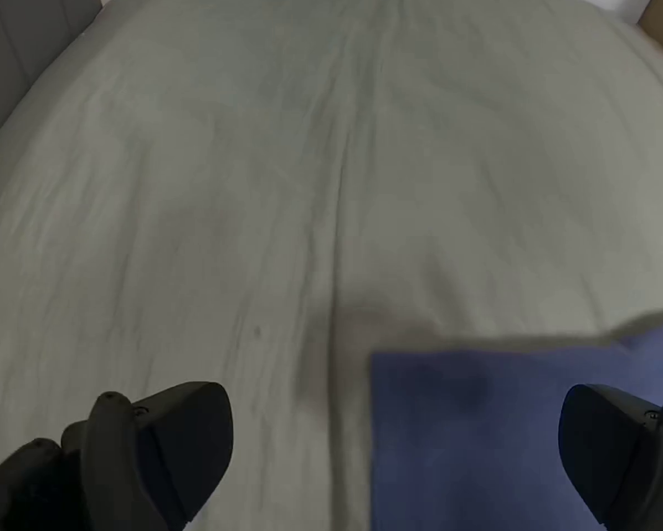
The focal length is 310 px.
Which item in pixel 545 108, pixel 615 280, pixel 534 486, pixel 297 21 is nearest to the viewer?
pixel 534 486

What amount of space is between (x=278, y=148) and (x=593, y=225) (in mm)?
225

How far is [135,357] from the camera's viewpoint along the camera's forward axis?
0.150 meters

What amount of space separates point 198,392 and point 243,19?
392mm

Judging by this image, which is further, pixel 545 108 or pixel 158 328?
pixel 545 108

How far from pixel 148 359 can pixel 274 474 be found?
0.282ft

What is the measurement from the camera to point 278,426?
0.134 meters

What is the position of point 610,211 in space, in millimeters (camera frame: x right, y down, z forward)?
(204, -37, 166)

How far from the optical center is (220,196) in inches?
7.36

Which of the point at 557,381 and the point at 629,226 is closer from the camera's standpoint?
the point at 557,381

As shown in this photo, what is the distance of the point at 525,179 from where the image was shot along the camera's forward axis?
180 mm

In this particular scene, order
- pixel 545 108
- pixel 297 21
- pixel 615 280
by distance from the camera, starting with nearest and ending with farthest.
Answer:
pixel 615 280 < pixel 545 108 < pixel 297 21

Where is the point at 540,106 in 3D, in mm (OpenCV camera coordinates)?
(183, -143, 213)

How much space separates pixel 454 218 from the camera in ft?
0.561

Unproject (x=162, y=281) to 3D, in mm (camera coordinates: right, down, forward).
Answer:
(-97, 10, 167)

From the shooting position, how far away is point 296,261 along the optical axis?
0.166m

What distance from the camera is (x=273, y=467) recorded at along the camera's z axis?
0.415ft

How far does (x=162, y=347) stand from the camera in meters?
0.152

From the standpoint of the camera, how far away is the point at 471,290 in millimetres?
153

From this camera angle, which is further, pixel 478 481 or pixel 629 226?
pixel 629 226

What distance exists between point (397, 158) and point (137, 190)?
0.182 metres

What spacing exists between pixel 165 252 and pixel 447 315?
0.161 metres

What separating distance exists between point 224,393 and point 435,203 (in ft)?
0.487
